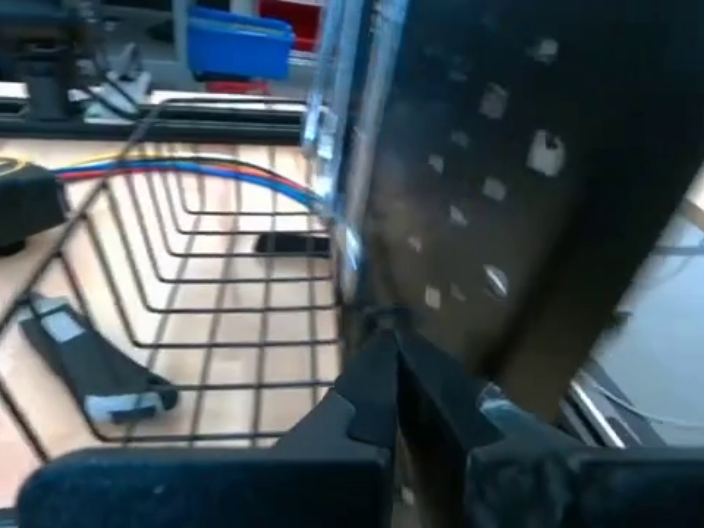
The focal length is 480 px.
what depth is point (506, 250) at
115 millimeters

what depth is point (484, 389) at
76 millimeters

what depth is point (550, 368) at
108 millimeters

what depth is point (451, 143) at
135 millimeters

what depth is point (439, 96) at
140 millimeters

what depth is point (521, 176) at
110 millimeters

